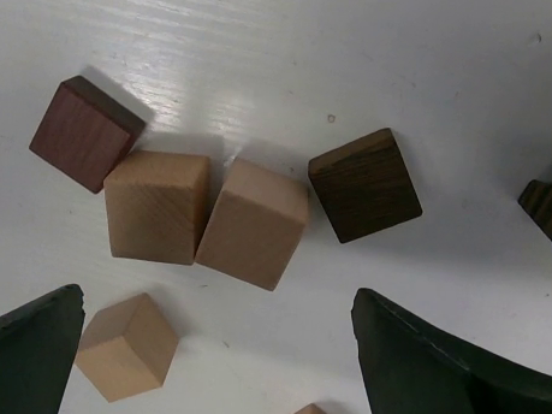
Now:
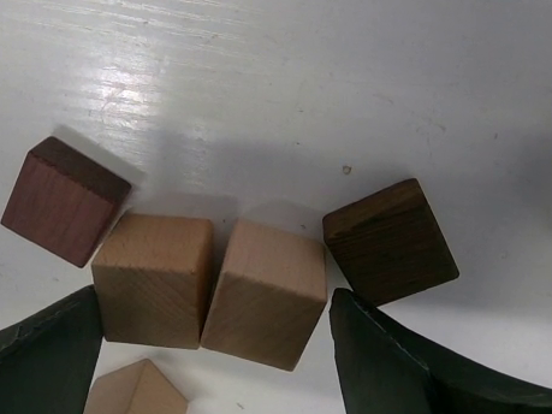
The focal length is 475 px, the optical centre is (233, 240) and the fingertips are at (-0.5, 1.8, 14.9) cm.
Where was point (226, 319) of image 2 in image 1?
[220, 236]
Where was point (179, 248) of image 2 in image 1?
[181, 173]
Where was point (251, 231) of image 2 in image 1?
[247, 167]
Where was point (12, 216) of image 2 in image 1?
[40, 141]
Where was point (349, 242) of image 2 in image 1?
[329, 177]
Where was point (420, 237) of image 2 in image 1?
[389, 176]
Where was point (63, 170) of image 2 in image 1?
[89, 100]
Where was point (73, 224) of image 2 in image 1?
[93, 152]
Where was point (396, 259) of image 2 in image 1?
[368, 195]
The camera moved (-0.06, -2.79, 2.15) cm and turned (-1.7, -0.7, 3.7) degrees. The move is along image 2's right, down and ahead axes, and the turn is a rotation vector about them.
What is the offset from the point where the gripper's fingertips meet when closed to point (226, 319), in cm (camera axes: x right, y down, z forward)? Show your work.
Same point in image 1: (220, 236)
Lens distortion: small
With the camera's turn undone = (220, 236) rotated by (1.7, 0.7, -3.7) degrees = (225, 223)
Parallax in y = 223 − 319 = -96 px
Pixels from centre = 223 − 240 = -17 px
Depth = (focal length × move down − pixels from centre × move ahead) ÷ parallax = (475 × (-2.79) − (-17) × 2.15) ÷ (-96) = (-1325.25 − (-36.55)) ÷ (-96) = -1288.7 ÷ (-96) = 13.4 cm
Right of the camera = (x − centre x) × depth ÷ focal length = (226 − 233) × 13.4 ÷ 475 = -0.2 cm
Down from the camera = (y − centre y) × depth ÷ focal length = (319 − 240) × 13.4 ÷ 475 = 2.2 cm
From the fingertips = (right, down, depth) − fingertips = (-0.2, 2.2, 13.4) − (-0.5, 1.8, 14.9) = (0.3, 0.4, -1.5) cm
If I closed now, would that point be between the fingertips? yes
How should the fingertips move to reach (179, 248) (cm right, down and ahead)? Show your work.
Same point in image 1: (181, 173)
Lens distortion: small
With the camera's turn undone = (181, 173) rotated by (1.7, 0.7, -3.7) degrees = (182, 162)
Parallax in y = 162 − 248 = -86 px
Pixels from centre = 162 − 240 = -78 px
Depth = (focal length × move down − pixels from centre × move ahead) ÷ parallax = (475 × (-2.79) − (-78) × 2.15) ÷ (-86) = (-1325.25 − (-167.7)) ÷ (-86) = -1157.55 ÷ (-86) = 13.5 cm
Right of the camera = (x − centre x) × depth ÷ focal length = (179 − 233) × 13.5 ÷ 475 = -1.5 cm
Down from the camera = (y − centre y) × depth ÷ focal length = (248 − 240) × 13.5 ÷ 475 = 0.2 cm
From the fingertips = (right, down, depth) − fingertips = (-1.5, 0.2, 13.5) − (-0.5, 1.8, 14.9) = (-1.0, -1.6, -1.4) cm
If I closed now, would that point be between the fingertips? no
